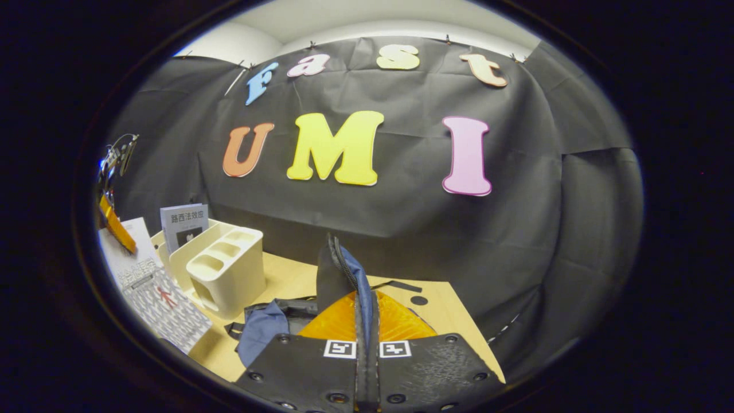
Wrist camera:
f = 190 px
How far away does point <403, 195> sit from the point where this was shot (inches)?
22.1 inches
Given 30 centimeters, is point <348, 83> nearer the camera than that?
no
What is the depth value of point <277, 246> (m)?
0.717 meters
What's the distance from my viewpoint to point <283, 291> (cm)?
48.9 centimeters
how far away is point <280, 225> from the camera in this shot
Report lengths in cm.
67.6 centimeters
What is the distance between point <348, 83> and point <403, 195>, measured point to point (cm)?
58.0 centimeters
